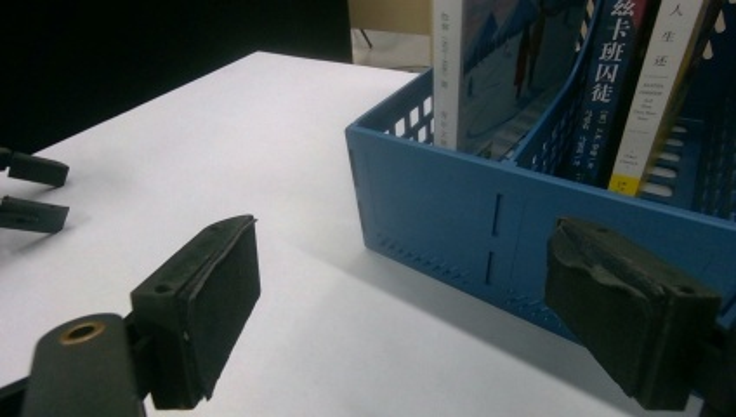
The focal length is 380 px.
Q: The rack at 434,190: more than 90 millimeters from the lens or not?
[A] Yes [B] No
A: [A]
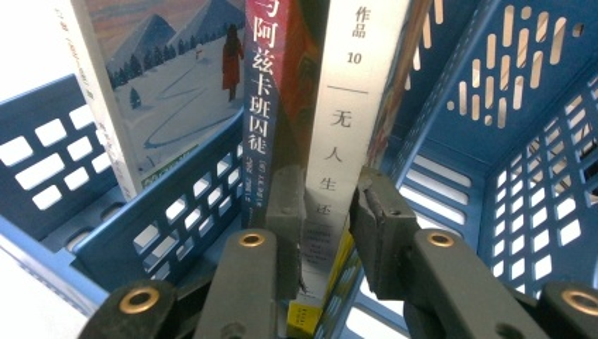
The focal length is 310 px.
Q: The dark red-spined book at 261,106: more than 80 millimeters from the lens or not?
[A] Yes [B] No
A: [A]
